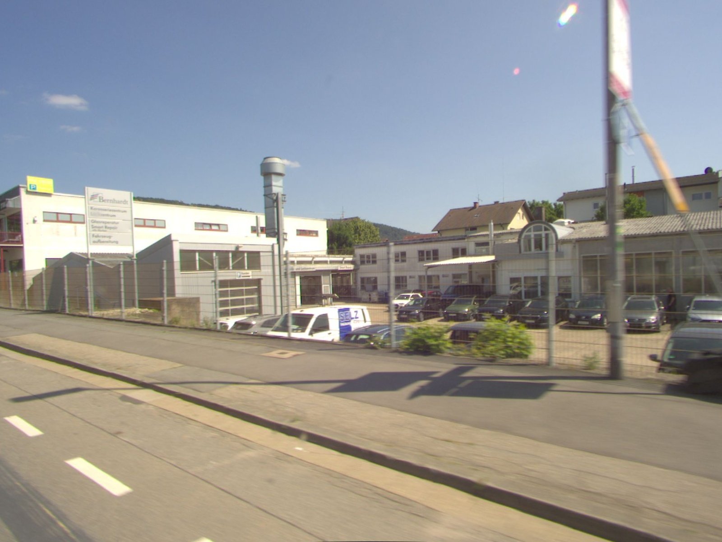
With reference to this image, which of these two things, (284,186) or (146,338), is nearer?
(146,338)

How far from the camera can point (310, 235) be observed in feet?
213

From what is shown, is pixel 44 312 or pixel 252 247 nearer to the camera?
pixel 44 312

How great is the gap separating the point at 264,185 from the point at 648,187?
5226cm

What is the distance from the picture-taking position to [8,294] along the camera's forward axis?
22.5 metres

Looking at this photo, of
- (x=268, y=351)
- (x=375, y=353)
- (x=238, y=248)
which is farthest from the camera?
(x=238, y=248)

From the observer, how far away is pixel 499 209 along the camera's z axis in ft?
235

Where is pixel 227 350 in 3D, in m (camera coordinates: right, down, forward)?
(-2.38, 1.37, 7.95)

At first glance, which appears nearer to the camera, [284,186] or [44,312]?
[44,312]

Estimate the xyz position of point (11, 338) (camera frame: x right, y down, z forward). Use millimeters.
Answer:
(-8354, 1556, 10739)

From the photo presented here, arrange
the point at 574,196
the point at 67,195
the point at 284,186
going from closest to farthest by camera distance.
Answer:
1. the point at 284,186
2. the point at 67,195
3. the point at 574,196

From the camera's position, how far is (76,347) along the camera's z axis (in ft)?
29.8

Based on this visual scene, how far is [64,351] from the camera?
877 cm

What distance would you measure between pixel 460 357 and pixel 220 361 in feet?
12.4

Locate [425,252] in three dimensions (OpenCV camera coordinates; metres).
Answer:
(6.76, -1.89, 46.30)

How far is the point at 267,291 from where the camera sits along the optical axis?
25.7m

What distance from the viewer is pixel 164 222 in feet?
159

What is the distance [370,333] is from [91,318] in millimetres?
10761

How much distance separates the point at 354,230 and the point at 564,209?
3461 centimetres

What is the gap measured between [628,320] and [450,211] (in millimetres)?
75715

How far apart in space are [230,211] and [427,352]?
51454 mm

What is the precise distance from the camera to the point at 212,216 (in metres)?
52.8

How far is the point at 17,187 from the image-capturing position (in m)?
39.9
